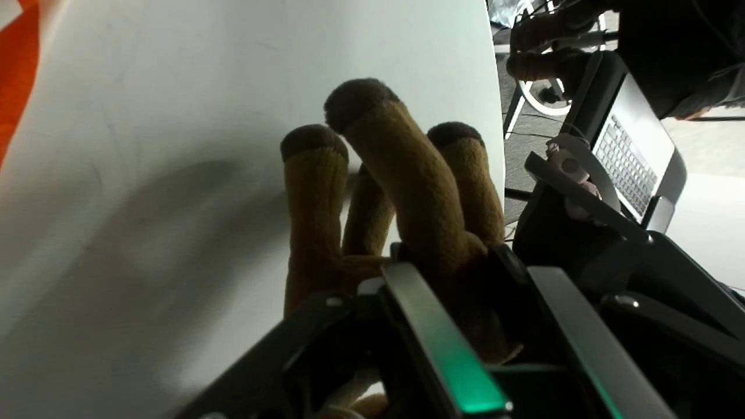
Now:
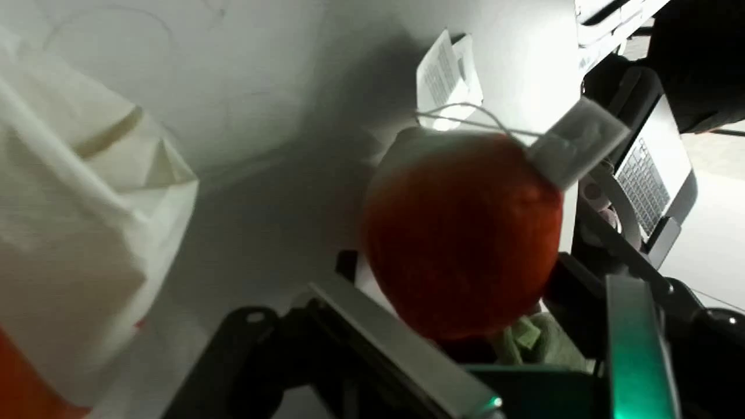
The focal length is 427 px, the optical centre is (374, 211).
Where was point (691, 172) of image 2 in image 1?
[676, 152]
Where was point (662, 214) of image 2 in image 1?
[652, 194]
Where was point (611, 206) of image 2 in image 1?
[590, 178]
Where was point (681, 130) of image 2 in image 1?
[660, 116]
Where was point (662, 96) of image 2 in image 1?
[628, 76]
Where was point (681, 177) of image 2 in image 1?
[665, 157]
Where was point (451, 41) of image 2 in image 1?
out of view
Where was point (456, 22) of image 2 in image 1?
out of view
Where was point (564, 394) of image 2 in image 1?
on the gripper
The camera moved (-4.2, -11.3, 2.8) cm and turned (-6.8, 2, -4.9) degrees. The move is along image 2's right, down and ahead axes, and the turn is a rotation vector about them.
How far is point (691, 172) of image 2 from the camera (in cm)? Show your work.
In image 1: (676, 152)
Lens distortion: small
Without the rotation = (676, 152) rotated by (6.8, -2, 4.9) degrees = (666, 127)
Shift in y = 127 - 172 = -45 px
Pixels from centre = 127 - 211 = -84 px
Depth = (focal length * move down - pixels from centre * move ahead) / shift = (427 * (-11.3) - (-84) * 2.8) / (-45) = (-4825.1 - (-235.2)) / (-45) = -4589.9 / (-45) = 102.0 cm
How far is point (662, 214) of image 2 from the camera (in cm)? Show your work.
In image 1: (652, 194)
Lens distortion: small
Without the rotation = (652, 194) rotated by (6.8, -2, 4.9) degrees = (636, 167)
Shift in y = 167 - 214 = -47 px
Pixels from centre = 167 - 211 = -44 px
Depth = (focal length * move down - pixels from centre * move ahead) / shift = (427 * (-11.3) - (-44) * 2.8) / (-47) = (-4825.1 - (-123.2)) / (-47) = -4701.9 / (-47) = 100.0 cm
